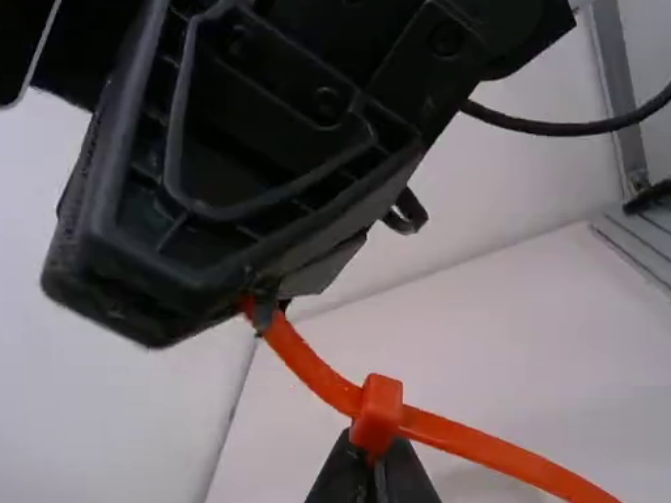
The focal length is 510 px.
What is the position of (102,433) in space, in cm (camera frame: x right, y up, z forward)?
(-26.2, -20.6, 58.6)

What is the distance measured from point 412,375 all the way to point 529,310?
0.205 metres

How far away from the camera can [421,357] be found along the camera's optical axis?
0.764 metres

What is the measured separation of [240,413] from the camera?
83.2cm

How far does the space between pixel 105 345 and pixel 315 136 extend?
623mm

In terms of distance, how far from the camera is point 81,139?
76.3 cm

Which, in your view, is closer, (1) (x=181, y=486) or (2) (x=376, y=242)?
(1) (x=181, y=486)

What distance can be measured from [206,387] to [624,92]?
83.5cm

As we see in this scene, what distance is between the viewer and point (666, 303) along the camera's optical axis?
0.639m

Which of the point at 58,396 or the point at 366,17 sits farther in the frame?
the point at 58,396

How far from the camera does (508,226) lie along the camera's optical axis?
957mm

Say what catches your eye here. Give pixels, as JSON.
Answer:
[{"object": "cable tie", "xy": [381, 406]}]

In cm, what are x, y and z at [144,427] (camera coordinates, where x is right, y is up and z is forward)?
(-23.9, -22.2, 64.9)

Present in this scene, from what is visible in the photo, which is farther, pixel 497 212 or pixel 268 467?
pixel 497 212

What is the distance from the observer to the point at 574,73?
0.840m

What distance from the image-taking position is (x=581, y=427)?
525mm

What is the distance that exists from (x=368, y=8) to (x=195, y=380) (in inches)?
29.74

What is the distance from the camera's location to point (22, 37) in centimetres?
12.7
